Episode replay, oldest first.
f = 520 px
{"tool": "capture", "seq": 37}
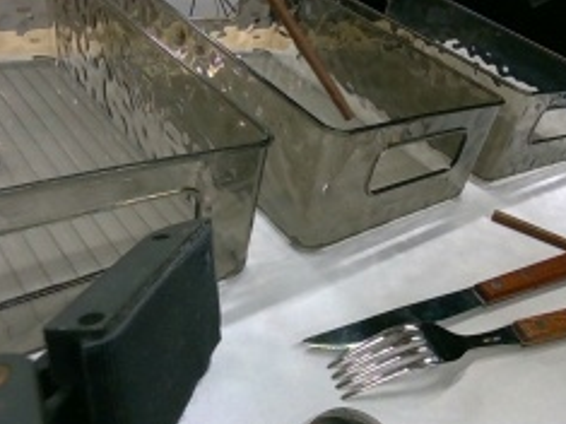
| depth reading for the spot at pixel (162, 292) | 7.7 centimeters |
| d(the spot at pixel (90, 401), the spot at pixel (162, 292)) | 1.6 centimeters |
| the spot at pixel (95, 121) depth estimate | 35.4 centimeters |
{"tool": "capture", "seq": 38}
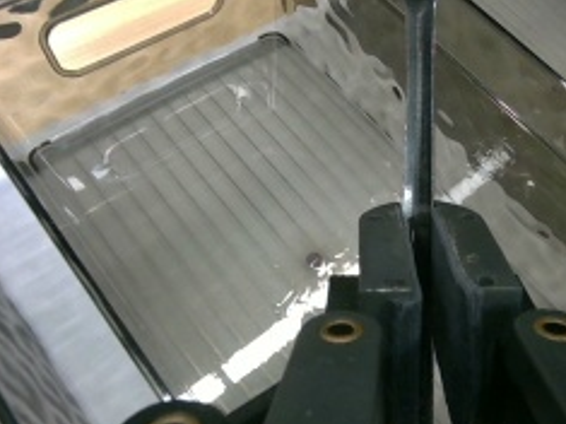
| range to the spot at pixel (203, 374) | 21.9 centimeters |
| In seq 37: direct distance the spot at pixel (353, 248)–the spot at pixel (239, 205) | 8.7 centimeters |
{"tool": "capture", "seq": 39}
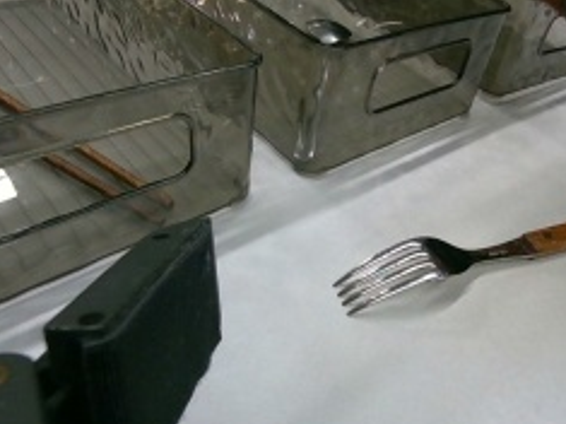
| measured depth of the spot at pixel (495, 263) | 24.7 centimeters |
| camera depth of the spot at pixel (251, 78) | 21.8 centimeters |
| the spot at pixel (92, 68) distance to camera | 34.0 centimeters |
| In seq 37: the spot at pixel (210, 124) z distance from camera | 25.9 centimeters |
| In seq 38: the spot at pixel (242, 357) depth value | 22.2 centimeters |
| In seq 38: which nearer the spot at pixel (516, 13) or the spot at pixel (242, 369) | the spot at pixel (242, 369) |
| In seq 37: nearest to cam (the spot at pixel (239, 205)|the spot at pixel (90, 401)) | the spot at pixel (90, 401) |
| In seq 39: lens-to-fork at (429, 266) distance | 22.2 centimeters |
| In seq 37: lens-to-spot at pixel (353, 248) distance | 29.5 centimeters |
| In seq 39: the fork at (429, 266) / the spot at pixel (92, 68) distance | 24.0 centimeters |
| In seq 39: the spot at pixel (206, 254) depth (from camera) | 9.9 centimeters |
